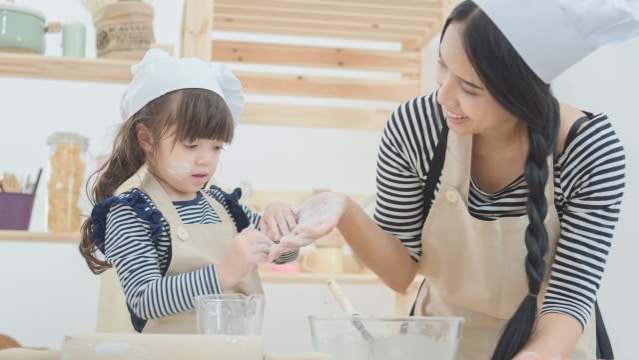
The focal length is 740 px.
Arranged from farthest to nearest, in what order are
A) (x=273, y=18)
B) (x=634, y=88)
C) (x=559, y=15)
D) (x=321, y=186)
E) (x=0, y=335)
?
(x=321, y=186) → (x=273, y=18) → (x=634, y=88) → (x=0, y=335) → (x=559, y=15)

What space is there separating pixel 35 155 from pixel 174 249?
1.64 metres

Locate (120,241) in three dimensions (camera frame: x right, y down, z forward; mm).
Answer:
(-274, 85, 1020)

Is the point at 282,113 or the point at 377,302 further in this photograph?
the point at 377,302

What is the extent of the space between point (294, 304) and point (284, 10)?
112 centimetres

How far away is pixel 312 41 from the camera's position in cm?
283

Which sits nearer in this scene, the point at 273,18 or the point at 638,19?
the point at 638,19

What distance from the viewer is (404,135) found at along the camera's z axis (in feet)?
3.69

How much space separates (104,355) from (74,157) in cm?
159

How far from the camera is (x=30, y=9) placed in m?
1.85

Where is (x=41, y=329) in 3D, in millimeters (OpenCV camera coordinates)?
(-921, 494, 2451)

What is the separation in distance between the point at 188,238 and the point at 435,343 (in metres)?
0.50

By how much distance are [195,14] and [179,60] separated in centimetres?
83

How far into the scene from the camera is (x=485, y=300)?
1.11 m

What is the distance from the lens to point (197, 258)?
105cm

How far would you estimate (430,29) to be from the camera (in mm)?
2441

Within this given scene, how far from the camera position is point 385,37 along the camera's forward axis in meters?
2.53

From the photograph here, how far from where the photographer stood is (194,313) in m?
1.01

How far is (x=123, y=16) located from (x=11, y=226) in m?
0.62

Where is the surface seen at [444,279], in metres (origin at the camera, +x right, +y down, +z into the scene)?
(0.19, 0.15, 1.14)

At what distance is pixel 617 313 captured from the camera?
2006 millimetres

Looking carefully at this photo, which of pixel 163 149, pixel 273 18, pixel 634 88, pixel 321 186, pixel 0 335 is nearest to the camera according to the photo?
pixel 163 149

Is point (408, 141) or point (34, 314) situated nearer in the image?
point (408, 141)
